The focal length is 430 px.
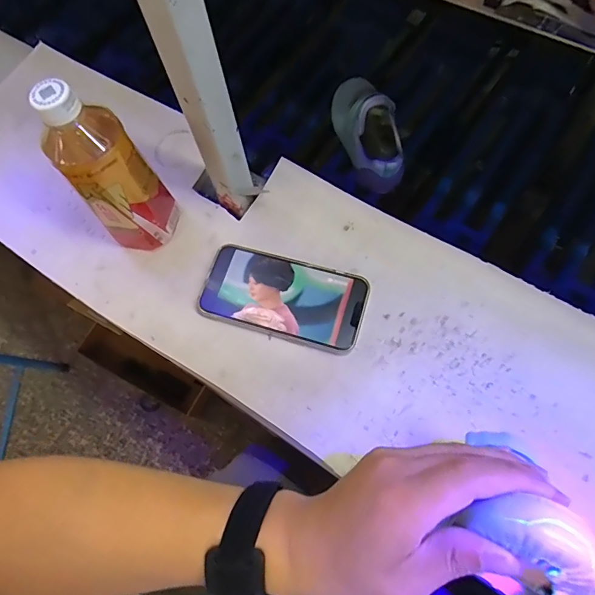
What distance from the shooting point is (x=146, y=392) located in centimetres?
115.4

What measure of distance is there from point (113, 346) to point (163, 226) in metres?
0.796

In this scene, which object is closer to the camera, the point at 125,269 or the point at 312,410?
the point at 312,410

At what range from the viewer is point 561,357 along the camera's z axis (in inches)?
15.97

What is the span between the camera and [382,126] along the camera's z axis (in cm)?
50.1

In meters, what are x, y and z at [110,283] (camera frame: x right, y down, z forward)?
(-0.199, -0.015, 0.462)

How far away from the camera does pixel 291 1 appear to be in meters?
0.664

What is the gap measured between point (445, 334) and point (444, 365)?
0.031 meters

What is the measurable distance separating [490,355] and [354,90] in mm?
376

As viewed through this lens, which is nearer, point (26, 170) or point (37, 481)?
point (37, 481)

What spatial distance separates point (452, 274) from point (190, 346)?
0.894 feet

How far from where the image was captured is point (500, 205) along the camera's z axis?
1.802 ft

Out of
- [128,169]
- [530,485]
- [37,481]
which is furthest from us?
[128,169]

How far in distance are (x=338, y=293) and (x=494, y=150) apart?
323 mm

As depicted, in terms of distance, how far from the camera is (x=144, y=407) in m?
1.142

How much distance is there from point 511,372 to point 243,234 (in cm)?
29.9

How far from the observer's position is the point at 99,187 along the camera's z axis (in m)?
0.367

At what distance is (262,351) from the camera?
0.423 meters

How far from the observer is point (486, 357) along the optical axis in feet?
1.345

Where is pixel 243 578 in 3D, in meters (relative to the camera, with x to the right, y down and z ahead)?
(-0.032, 0.166, 0.257)

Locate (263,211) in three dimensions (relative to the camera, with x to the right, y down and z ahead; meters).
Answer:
(-0.037, -0.095, 0.480)

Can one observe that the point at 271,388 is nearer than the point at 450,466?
No

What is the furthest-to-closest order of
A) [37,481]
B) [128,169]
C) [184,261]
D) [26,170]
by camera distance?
[26,170] > [184,261] > [128,169] > [37,481]
